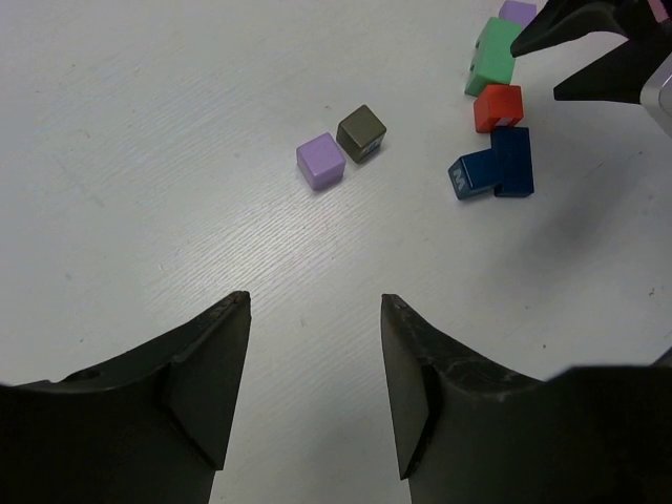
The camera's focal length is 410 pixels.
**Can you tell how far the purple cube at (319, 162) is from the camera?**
Maybe 0.323 metres.

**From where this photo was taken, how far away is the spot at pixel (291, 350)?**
0.328 metres, roughly.

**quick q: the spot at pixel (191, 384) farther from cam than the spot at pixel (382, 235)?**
no

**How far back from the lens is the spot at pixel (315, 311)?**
About 0.334 metres from the camera.

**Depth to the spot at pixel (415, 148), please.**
That's 0.362 metres.

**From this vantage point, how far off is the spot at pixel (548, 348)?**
About 0.341 metres.

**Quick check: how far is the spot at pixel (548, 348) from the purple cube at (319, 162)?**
Best guess: 0.243 metres.

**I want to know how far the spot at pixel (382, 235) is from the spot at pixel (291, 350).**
Estimated: 0.120 metres.

